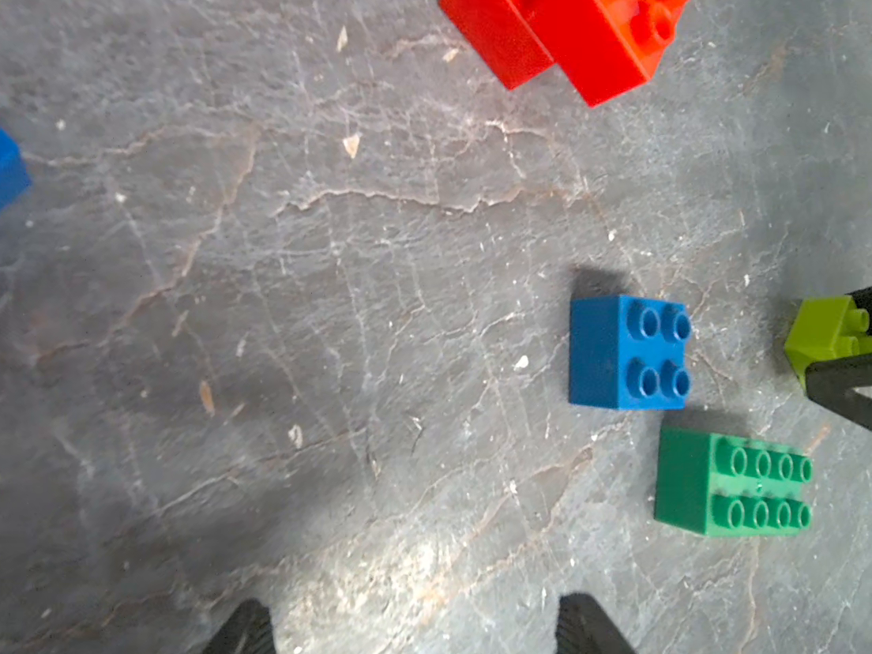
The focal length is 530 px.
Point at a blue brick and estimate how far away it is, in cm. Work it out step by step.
Position in the image: (629, 336)
Opposite edges: (569, 351), (685, 353)
Apparent size = √((685 - 569)² + (353 - 351)²) = 116 px
True size ≈ 3.7 cm
Distance from the camera = focal length × true size / apparent size = 530 × 3.7 / 116 = 16.9 cm
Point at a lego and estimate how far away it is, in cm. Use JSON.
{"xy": [729, 480], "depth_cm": 18.2}
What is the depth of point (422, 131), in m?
0.14
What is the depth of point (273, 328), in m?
0.12
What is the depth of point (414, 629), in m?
0.14
